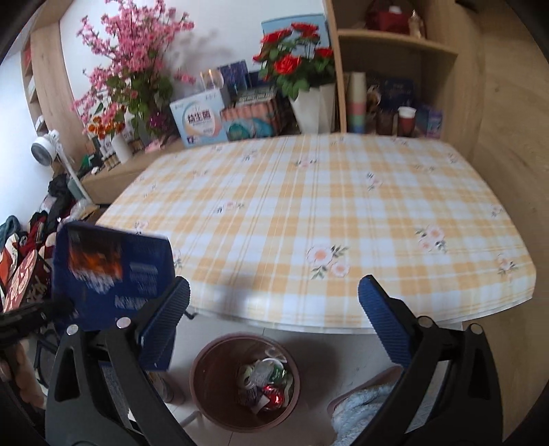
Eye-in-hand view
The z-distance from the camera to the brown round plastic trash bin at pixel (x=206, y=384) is 40.6 cm.
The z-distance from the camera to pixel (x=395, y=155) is 49.5 cm.
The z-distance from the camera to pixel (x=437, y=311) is 20.7 cm.
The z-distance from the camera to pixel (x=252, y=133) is 72.5 cm.
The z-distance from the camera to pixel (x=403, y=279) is 25.2 cm.
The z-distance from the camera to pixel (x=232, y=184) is 50.7 cm.
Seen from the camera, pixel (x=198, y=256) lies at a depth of 35.3 cm.
